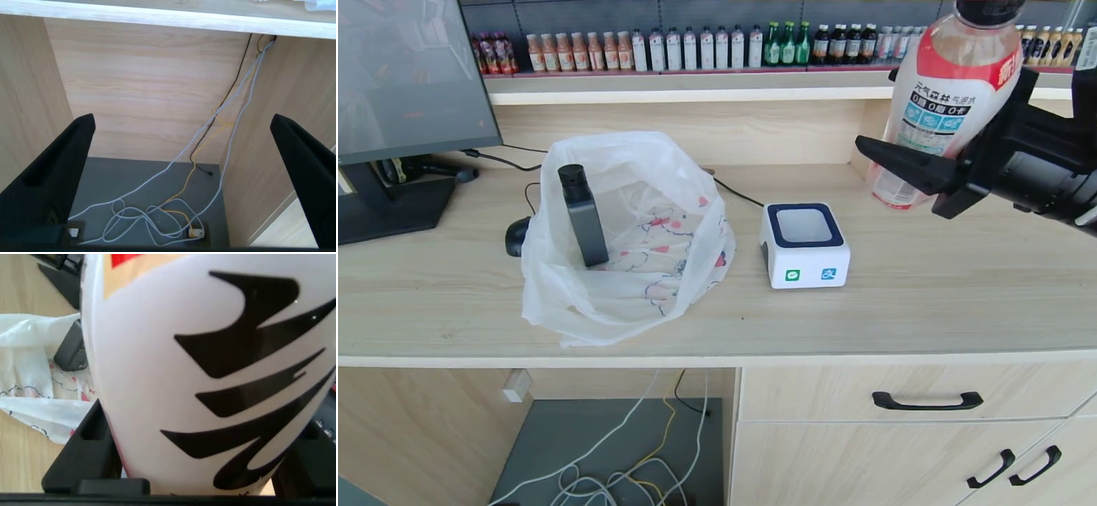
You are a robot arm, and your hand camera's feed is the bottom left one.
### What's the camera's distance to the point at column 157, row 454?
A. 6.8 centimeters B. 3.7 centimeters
A

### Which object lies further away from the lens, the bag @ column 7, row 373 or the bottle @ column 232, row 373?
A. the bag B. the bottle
A

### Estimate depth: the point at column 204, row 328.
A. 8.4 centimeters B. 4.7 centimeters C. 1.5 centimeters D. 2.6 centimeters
B

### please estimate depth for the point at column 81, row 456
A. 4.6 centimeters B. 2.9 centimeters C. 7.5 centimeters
C

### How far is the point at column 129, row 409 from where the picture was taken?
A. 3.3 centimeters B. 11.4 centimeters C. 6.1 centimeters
C

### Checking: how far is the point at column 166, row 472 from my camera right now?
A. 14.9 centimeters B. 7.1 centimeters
B

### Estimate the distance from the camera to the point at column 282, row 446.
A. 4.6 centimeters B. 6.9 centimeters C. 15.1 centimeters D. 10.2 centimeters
B

